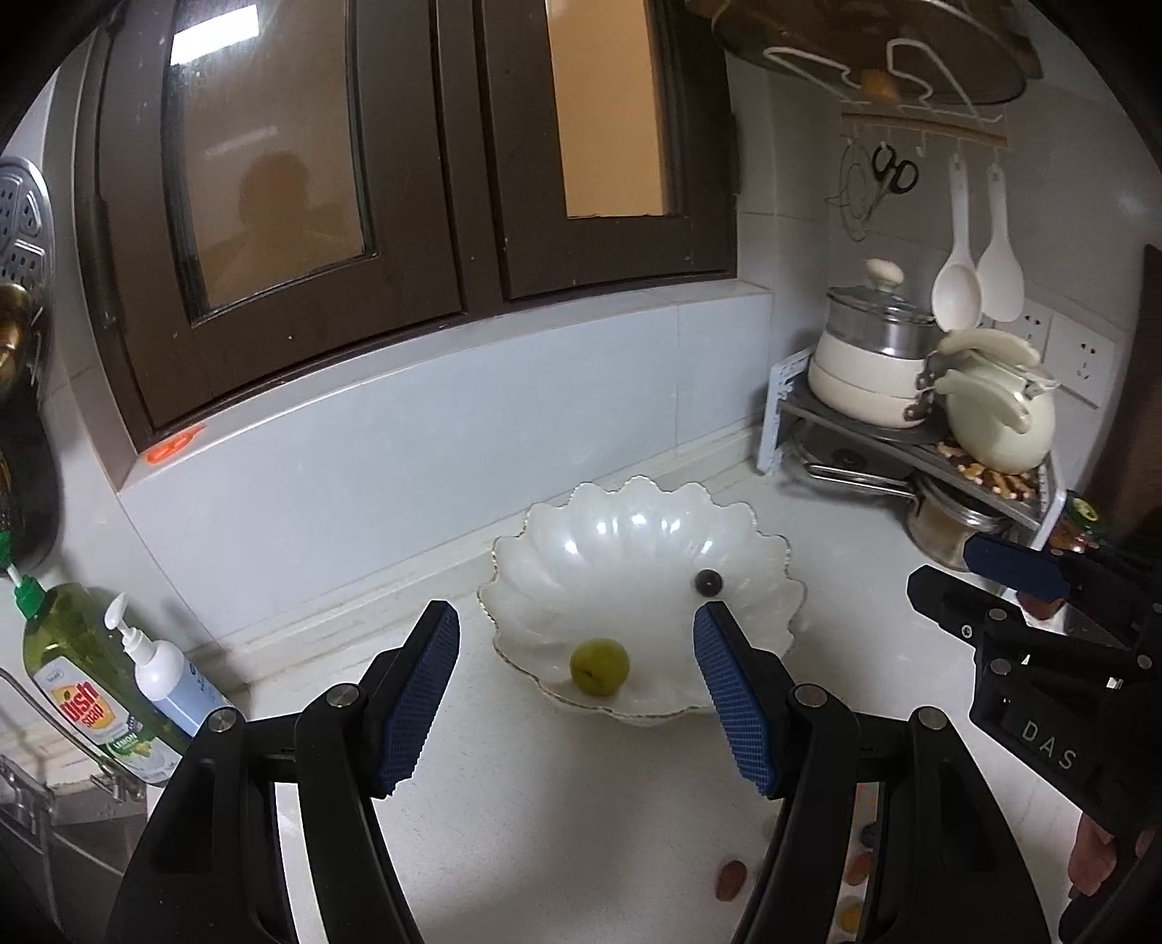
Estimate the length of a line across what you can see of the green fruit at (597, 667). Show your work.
True size ≈ 4.7 cm
Opposite edges: (570, 667), (630, 667)
Apparent size = 630 - 570 = 60 px
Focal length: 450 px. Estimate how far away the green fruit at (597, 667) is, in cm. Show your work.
Depth = focal length · true size / apparent size = 450 · 4.7 / 60 = 35.2 cm
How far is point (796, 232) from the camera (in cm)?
49.4
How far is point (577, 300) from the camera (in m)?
0.463
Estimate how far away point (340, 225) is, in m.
0.311
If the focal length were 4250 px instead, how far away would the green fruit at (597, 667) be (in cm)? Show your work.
Depth = focal length · true size / apparent size = 4250 · 4.7 / 60 = 332.9 cm
